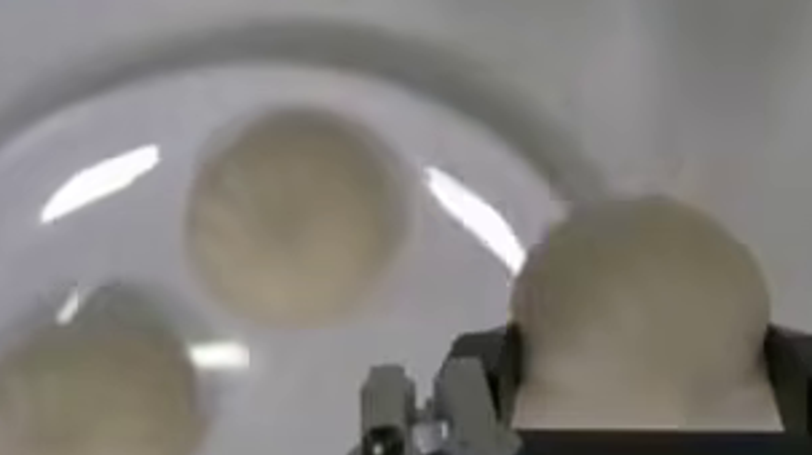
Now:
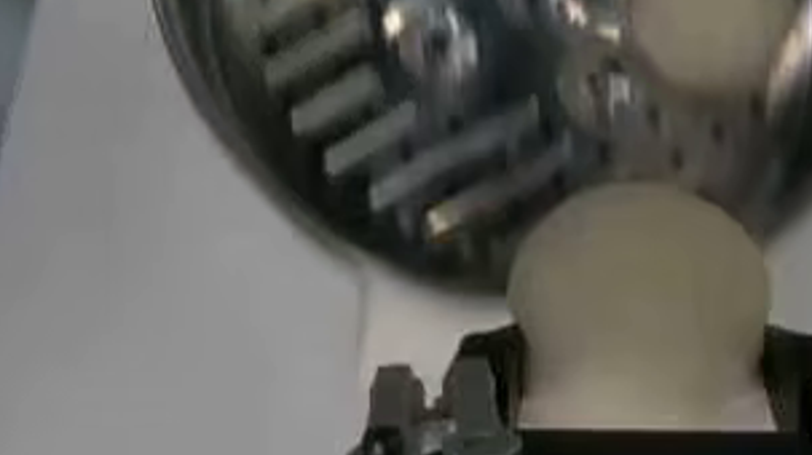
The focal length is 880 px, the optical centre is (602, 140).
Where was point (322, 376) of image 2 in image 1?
out of view
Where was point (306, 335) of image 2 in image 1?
out of view
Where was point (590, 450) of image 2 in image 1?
on the gripper
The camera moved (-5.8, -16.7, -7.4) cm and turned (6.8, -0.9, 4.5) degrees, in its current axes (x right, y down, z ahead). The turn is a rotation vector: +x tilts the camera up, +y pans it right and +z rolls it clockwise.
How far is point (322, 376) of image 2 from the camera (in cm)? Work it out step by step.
Match in image 1: out of view, so can't triangulate
Depth ~ 48.9 cm
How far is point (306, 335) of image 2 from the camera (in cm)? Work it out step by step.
Match in image 1: out of view, so can't triangulate
Depth ~ 49.2 cm
